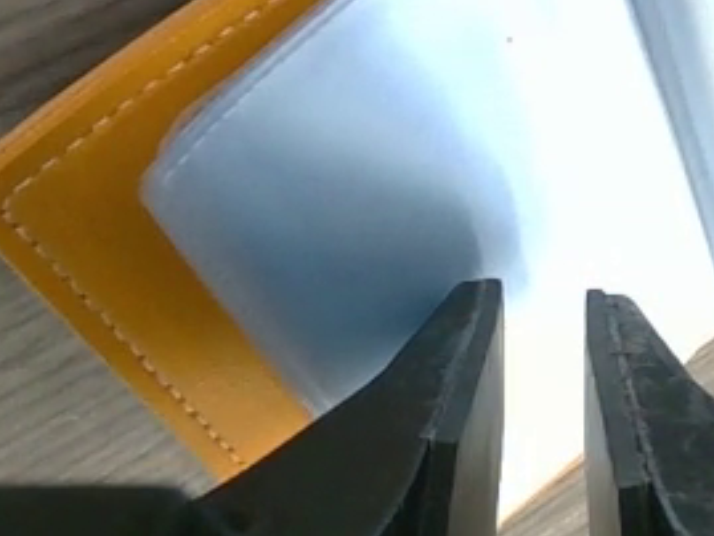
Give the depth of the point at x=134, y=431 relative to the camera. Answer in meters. 0.153 m.
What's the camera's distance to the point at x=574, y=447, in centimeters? 17.8 cm.
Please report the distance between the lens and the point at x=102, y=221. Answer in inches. 4.9 in.
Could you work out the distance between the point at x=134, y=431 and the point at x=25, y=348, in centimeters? 2.0 cm.
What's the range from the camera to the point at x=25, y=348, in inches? 5.5 in.
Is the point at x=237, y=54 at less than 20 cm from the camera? Yes.
